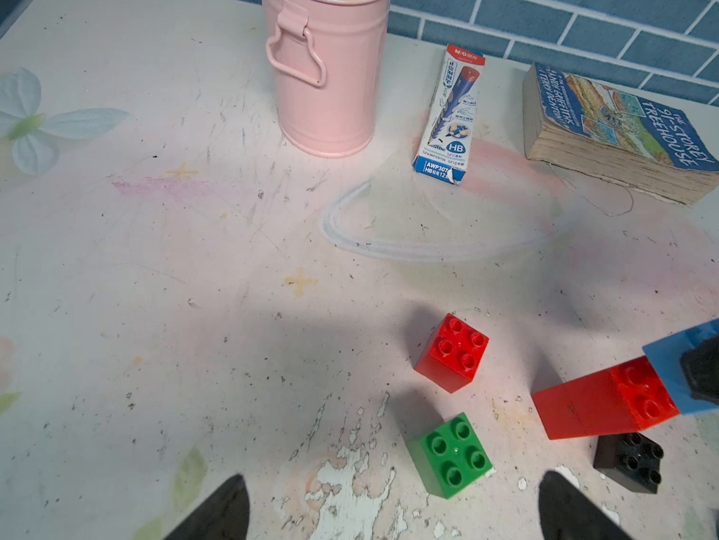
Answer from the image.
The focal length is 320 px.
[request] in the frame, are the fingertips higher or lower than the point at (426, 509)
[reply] Higher.
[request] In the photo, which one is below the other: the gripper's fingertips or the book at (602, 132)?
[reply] The gripper's fingertips.
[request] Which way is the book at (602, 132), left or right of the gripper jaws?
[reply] Right.
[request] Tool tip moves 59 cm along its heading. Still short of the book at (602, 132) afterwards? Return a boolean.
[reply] False
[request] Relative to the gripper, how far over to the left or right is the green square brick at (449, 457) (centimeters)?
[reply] 3.1 cm right.
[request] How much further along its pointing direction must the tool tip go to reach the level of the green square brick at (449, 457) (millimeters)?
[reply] 60 mm.
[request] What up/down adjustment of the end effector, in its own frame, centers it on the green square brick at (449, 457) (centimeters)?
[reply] 6.8 cm down.
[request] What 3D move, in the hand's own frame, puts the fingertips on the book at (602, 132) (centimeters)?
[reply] 21.7 cm right, 7.8 cm up and 30.5 cm forward.
